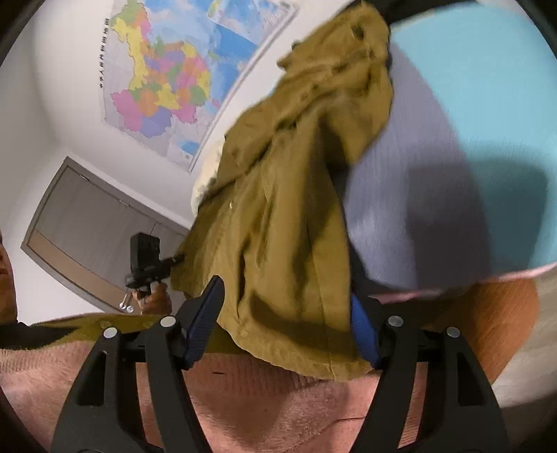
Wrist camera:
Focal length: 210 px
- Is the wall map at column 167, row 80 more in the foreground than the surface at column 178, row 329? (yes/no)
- No
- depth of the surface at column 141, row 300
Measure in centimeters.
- 37.7cm
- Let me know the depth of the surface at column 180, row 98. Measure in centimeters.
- 63.1cm
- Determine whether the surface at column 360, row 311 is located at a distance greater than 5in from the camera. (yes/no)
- No
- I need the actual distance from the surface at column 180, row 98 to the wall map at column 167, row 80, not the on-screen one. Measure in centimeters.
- 9.3cm
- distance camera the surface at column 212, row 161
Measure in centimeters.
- 58.3cm
